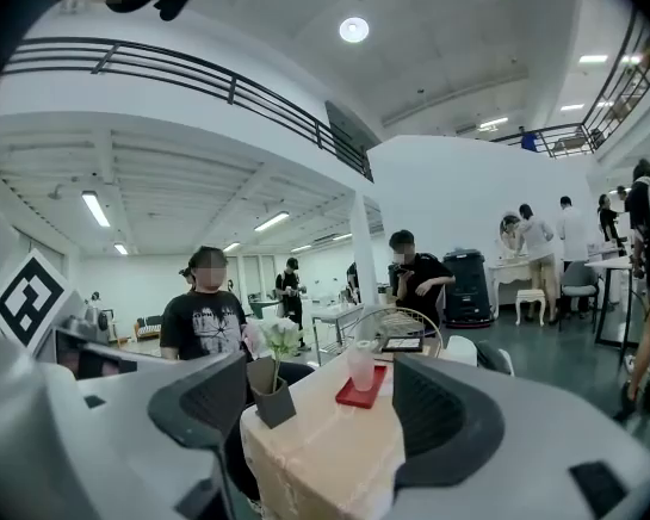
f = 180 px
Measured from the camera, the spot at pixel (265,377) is 16.1in away.
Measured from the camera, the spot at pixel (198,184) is 84.1in away.
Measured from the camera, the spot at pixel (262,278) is 215.1in away.
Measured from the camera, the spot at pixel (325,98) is 119.9in away.
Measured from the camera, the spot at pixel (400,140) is 123.7in away.
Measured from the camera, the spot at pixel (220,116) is 48.8in away.
